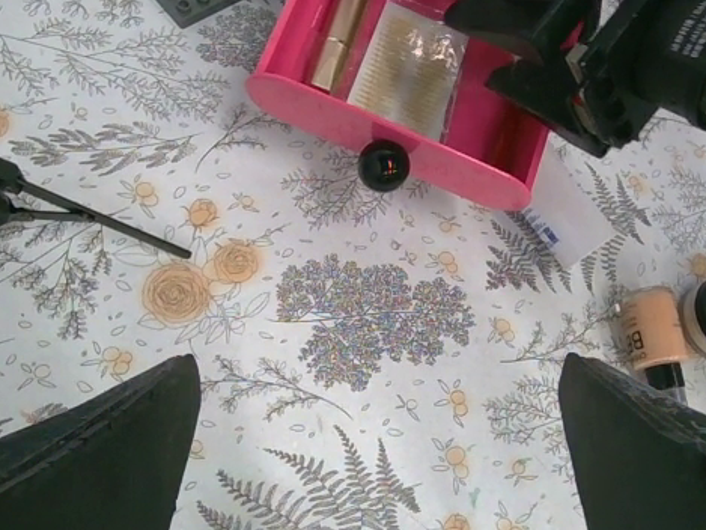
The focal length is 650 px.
(1) I want to know how far the surface at x=89, y=190 is from the camera.
Solution: 41.2 centimeters
(2) Compared to the surface at x=122, y=527, how much farther from the lens is the surface at x=220, y=38?
Solution: 36.8 centimeters
(3) camera to the surface at x=140, y=459 distance pls
Solution: 11.4 centimeters
(4) For this image, determine the depth of the surface at x=464, y=342.
Solution: 42.6 centimeters
(5) Work out how far the surface at x=432, y=194 is from the camera's viewpoint.
Solution: 46.3 centimeters
(6) The surface at x=220, y=38 to the surface at x=432, y=194, how far?
Solution: 18.9 centimeters
